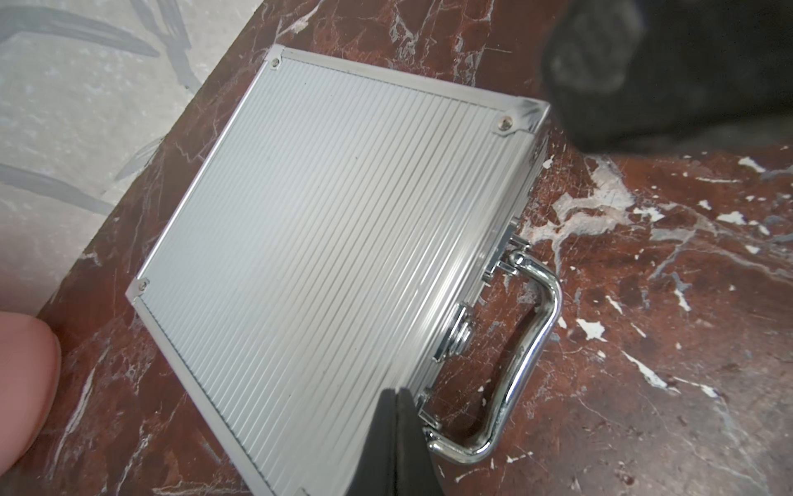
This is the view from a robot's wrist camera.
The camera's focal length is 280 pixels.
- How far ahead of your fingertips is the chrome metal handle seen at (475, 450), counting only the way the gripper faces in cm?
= 2.4
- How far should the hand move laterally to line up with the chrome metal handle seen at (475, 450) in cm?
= right 4.3
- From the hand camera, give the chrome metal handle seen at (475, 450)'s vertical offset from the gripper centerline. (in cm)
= down 6.9
